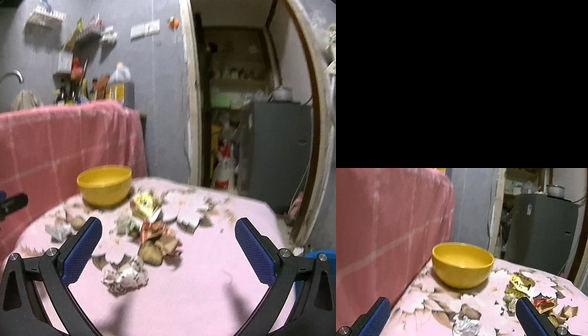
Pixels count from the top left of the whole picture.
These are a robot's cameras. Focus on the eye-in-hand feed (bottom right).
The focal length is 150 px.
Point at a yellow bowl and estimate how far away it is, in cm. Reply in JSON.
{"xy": [462, 267], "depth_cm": 26.4}
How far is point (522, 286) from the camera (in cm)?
29.4
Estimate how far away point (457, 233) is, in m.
0.748
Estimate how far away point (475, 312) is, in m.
0.225
